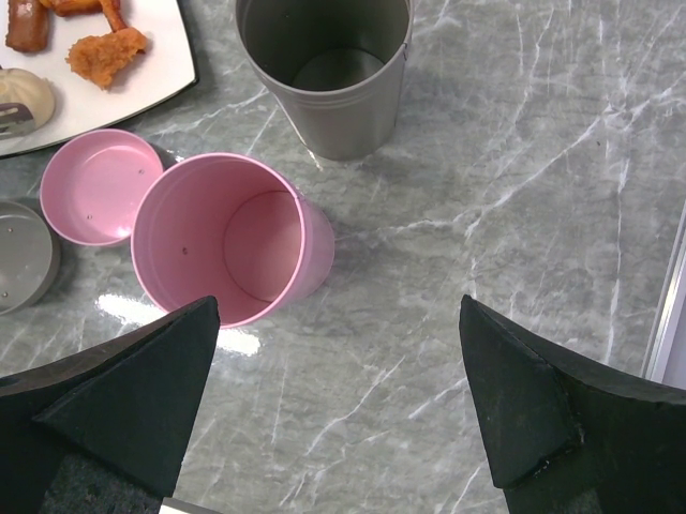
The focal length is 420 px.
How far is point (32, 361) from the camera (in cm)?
41.5
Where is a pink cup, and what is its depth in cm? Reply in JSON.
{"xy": [225, 230], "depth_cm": 39.7}
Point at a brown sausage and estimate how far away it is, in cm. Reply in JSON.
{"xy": [29, 24], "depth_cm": 39.6}
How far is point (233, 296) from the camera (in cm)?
36.1
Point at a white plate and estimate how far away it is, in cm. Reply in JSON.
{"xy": [158, 74], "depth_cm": 39.5}
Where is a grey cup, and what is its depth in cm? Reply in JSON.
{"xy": [329, 58], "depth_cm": 38.6}
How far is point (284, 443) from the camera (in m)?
0.40
